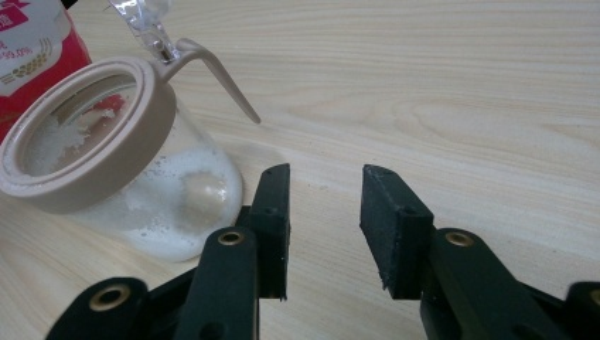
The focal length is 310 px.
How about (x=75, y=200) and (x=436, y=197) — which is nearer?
(x=75, y=200)

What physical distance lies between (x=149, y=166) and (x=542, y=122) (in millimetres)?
202

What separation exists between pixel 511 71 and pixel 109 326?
234 millimetres

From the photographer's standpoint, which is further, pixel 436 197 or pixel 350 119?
pixel 350 119

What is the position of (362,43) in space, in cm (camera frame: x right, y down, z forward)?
(5.1, -10.1, 24.6)

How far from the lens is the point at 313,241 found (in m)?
0.170

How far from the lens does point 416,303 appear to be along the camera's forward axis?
0.456 feet

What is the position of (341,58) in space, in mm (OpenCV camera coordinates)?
(34, -88, 244)

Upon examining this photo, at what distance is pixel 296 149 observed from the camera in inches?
8.18

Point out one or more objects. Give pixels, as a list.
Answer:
- red-and-white pouch (33, 43)

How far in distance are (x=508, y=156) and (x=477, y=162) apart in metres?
0.016

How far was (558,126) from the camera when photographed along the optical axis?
0.540ft

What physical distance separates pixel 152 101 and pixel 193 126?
0.107 feet

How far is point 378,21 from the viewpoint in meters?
0.255

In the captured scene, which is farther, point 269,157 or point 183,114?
point 269,157

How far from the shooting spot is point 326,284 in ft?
0.511

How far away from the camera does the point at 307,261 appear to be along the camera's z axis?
0.540 feet

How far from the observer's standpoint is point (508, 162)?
0.531ft
